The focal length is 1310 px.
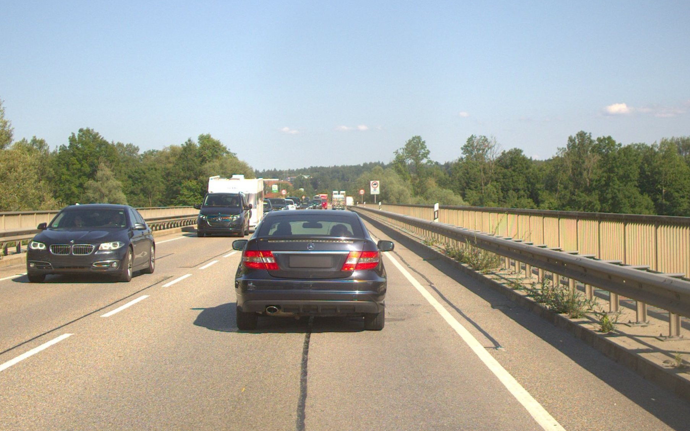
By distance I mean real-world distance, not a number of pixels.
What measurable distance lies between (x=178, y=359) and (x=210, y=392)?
7.38 ft

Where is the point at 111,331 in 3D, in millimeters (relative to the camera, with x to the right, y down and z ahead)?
(-2806, 1386, 15720)

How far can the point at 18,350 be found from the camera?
540 inches

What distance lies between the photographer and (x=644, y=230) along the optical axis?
18.7 metres

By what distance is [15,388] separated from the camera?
36.1 ft

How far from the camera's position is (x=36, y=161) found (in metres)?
45.6

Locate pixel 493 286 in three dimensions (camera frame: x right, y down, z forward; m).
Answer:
(2.58, 1.22, 22.76)

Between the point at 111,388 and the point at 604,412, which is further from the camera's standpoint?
the point at 111,388

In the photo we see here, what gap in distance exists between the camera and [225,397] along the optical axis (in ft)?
34.2

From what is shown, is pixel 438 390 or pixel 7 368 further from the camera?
pixel 7 368

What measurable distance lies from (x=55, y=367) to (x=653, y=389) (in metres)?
5.50

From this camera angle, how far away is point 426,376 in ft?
38.1

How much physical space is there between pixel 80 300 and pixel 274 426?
12181 millimetres

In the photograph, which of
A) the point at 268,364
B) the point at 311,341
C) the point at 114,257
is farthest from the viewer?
the point at 114,257

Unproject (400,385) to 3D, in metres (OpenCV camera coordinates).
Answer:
(0.47, 1.43, 11.10)

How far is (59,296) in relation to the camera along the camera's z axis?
2128 cm

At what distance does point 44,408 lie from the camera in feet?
32.5

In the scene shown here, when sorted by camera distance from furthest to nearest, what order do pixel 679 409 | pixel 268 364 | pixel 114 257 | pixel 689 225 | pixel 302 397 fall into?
pixel 114 257
pixel 689 225
pixel 268 364
pixel 302 397
pixel 679 409

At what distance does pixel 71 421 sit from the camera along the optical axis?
928cm

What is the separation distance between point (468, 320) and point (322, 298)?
3927 millimetres

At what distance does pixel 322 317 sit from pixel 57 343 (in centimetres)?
310

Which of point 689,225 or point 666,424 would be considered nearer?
point 666,424

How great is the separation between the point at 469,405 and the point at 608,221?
38.0ft
